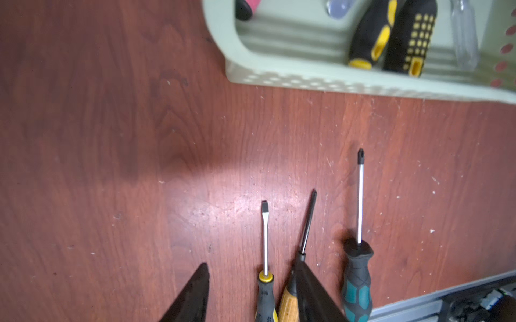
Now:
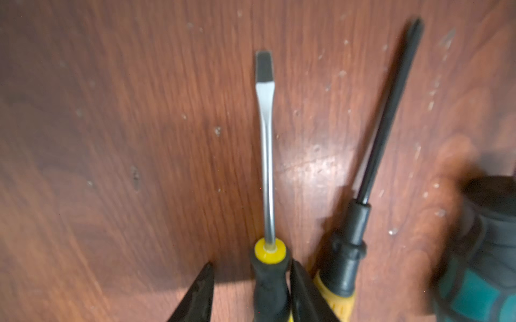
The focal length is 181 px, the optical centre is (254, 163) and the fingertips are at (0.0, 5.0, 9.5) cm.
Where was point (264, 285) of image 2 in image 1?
[262, 293]
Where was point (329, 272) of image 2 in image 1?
[290, 285]
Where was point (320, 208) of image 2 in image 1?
[286, 255]
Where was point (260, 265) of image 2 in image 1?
[262, 283]
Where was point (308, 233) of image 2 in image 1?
[281, 267]
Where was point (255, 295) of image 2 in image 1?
[258, 298]
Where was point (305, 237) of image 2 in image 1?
[280, 269]
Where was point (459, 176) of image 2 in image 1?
[341, 238]
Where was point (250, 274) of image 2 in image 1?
[254, 291]
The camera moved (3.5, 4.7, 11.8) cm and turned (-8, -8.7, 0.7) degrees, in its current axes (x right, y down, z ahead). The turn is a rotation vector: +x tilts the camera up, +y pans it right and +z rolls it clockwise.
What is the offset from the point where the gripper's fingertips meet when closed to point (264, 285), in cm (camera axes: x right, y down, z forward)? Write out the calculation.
In image 1: (262, 293)
Lens distortion: small
Corrected for the turn = (262, 293) rotated by (8, 8.7, -0.7) degrees = (289, 260)
Parallax in x = 289 − 264 = 25 px
Pixels from centre = 289 − 254 = 35 px
Depth = (focal length × move right − pixels from centre × move ahead) / parallax = (181 × 3.5 − 35 × 11.8) / 25 = (633.5 − 413) / 25 = 220.5 / 25 = 8.8 cm
Right of the camera ≈ 0.5 cm
Down from the camera ≈ 5.6 cm
From the fingertips = (right, down, depth) − fingertips = (0.5, 5.6, 8.8) − (0.0, 5.0, 9.5) = (0.5, 0.6, -0.7) cm
If I closed now, would that point be between the fingertips? yes
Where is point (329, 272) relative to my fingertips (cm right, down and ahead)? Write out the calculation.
In image 1: (290, 285)
Lens distortion: small, but non-square pixels can throw off triangulation
Depth ≈ 9.1 cm
Right of the camera ≈ 3.8 cm
Down from the camera ≈ 5.1 cm
From the fingertips = (right, down, depth) − fingertips = (3.8, 5.1, 9.1) − (0.0, 5.0, 9.5) = (3.8, 0.1, -0.4) cm
If I closed now, would that point be between the fingertips? maybe
